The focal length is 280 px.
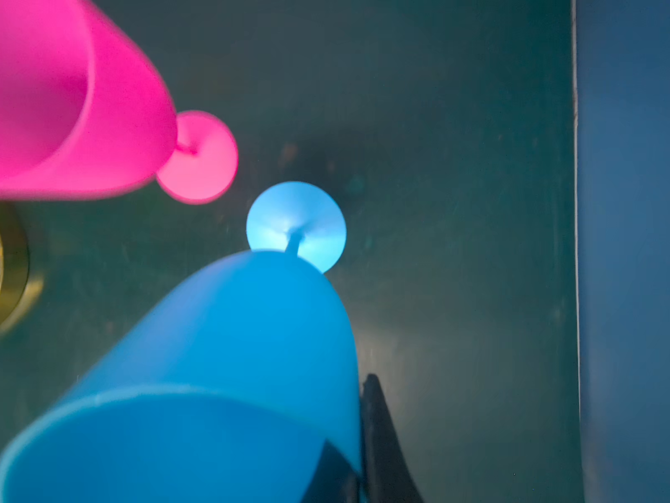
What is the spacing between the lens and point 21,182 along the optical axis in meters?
0.114

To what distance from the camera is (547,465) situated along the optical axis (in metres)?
0.305

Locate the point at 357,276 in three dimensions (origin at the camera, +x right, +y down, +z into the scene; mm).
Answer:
(23, 21, 278)

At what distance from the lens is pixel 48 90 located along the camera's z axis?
151 millimetres

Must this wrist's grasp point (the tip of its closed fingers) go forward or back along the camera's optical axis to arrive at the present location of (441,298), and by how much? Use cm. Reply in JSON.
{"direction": "forward", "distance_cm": 18.5}

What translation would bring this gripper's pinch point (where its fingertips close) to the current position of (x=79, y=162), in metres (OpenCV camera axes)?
(-0.107, -0.077, 0.020)

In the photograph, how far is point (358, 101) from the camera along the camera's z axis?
26.0 cm

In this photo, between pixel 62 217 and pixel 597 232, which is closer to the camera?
pixel 62 217

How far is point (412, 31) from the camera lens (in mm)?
253

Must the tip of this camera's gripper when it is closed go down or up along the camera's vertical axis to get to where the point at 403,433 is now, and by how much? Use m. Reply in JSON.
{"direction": "down", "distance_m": 0.128}

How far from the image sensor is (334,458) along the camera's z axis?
2.61 inches

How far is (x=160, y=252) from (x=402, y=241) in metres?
0.227

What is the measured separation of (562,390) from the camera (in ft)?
0.974

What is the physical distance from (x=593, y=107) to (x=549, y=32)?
89 millimetres

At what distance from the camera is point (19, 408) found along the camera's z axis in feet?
0.935

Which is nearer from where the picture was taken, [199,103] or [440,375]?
[199,103]

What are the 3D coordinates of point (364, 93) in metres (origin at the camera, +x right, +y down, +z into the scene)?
(0.029, -0.142, 0.259)

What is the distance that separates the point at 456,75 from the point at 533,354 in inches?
10.99

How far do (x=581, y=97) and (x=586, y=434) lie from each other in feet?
1.161

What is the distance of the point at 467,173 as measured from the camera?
269 millimetres

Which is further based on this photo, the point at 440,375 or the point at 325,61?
the point at 440,375

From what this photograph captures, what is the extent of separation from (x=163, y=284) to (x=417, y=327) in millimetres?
245

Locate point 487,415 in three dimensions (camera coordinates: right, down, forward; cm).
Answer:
(16.0, 15.8, 29.7)

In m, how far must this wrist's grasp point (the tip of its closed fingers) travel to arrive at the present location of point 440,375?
0.231

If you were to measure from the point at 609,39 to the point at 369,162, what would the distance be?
283 mm
